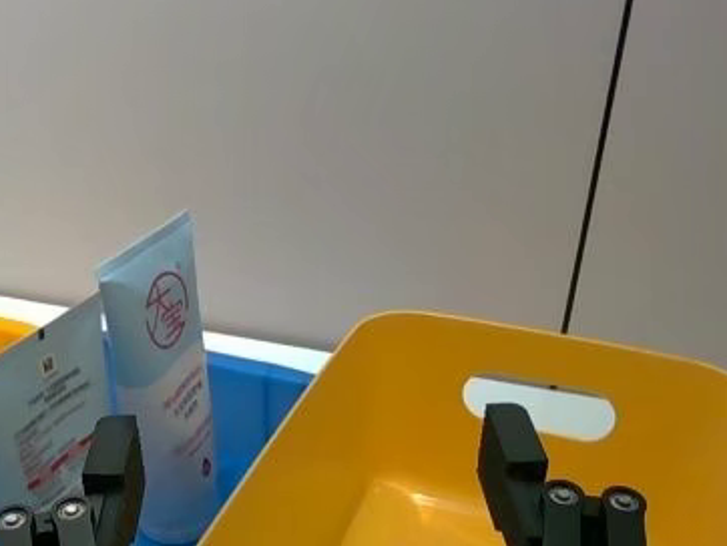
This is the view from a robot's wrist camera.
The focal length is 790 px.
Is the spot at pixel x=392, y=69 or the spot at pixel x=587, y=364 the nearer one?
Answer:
The spot at pixel x=587, y=364
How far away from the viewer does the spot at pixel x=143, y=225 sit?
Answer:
Approximately 63.4 cm
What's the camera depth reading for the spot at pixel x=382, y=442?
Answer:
Approximately 47.5 cm
